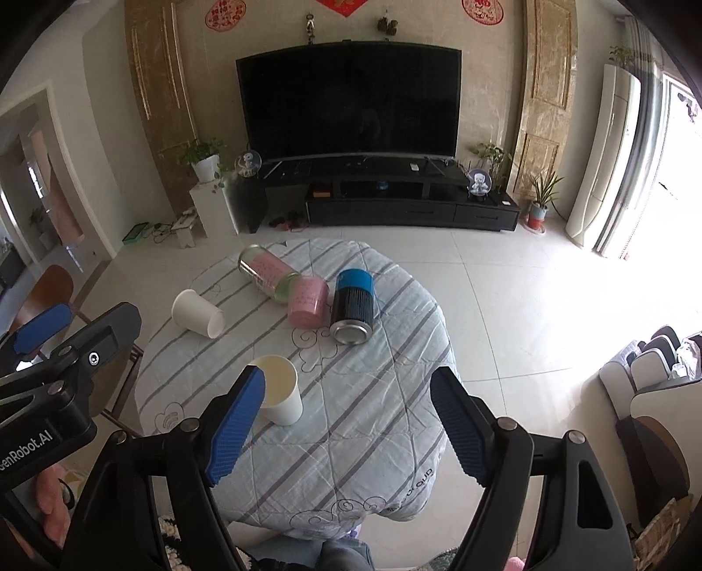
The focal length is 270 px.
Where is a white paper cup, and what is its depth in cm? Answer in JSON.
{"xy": [191, 312], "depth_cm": 41.3}
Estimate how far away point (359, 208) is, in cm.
174.9
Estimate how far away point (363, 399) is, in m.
0.360
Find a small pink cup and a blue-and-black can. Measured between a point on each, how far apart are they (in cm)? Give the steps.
Small pink cup: at (310, 290), depth ≈ 43.1 cm
Blue-and-black can: at (352, 310), depth ≈ 39.5 cm
Difference across the image ≈ 7.2 cm
Depth difference = 43.1 - 39.5 = 3.6 cm
Straight-line distance = √(difference across the image² + depth difference²) = √(7.2² + 3.6²) = 8.0 cm
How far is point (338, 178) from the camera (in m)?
1.606
